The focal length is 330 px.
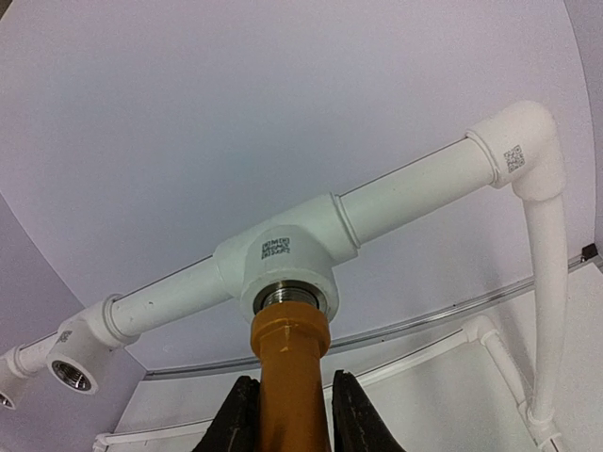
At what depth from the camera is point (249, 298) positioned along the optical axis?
119mm

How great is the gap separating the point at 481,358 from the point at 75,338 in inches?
19.72

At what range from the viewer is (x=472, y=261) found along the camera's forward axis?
49.1cm

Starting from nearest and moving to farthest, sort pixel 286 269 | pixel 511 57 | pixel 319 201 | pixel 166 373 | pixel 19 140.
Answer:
pixel 286 269 < pixel 319 201 < pixel 511 57 < pixel 19 140 < pixel 166 373

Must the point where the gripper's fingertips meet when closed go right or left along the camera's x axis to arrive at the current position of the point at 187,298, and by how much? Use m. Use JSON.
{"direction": "left", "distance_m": 0.057}

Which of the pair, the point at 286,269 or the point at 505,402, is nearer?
the point at 286,269

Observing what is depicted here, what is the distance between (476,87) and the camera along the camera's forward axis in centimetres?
35.6

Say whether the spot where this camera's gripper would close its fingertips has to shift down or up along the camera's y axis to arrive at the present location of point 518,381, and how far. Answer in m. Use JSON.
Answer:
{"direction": "down", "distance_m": 0.155}

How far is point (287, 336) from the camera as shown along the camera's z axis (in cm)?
9.7

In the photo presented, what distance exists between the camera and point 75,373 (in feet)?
0.508

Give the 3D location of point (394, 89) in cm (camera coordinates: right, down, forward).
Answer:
(12.8, -17.6, 37.9)

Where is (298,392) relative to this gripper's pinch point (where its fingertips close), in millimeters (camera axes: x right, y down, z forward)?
(-1, -7, -14)

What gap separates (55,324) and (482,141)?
915 mm

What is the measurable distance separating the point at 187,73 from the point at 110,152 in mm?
203

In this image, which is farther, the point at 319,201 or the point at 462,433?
the point at 462,433

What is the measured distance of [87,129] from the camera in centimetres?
47.0

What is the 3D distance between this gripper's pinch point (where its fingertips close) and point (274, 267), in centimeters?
4.4

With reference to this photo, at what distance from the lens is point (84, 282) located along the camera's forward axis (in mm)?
681

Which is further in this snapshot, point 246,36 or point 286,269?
point 246,36

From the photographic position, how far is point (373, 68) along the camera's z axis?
0.370 m

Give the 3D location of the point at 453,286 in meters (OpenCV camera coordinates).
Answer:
(0.281, 0.106, 0.523)

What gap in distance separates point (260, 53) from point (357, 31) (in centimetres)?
12.8

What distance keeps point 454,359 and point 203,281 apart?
442 millimetres

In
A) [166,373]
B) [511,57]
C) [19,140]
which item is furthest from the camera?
[166,373]

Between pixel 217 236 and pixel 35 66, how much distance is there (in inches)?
19.15

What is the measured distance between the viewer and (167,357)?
0.778m

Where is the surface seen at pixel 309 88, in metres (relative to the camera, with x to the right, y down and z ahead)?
(0.019, -0.180, 0.396)
